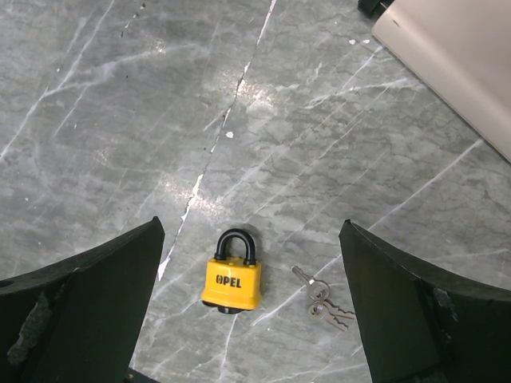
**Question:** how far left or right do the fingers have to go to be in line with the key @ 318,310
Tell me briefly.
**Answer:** 5.6 centimeters to the right, roughly.

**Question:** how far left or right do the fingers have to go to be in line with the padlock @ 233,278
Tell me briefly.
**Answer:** 1.7 centimeters to the left, roughly.

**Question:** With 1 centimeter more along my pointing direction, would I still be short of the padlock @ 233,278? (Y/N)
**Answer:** Y.

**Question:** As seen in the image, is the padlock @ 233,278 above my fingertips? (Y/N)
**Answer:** N.

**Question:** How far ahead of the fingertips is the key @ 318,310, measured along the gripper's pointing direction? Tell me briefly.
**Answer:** 1.5 centimeters or so.

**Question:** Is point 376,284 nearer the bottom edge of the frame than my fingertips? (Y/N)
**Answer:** Y.

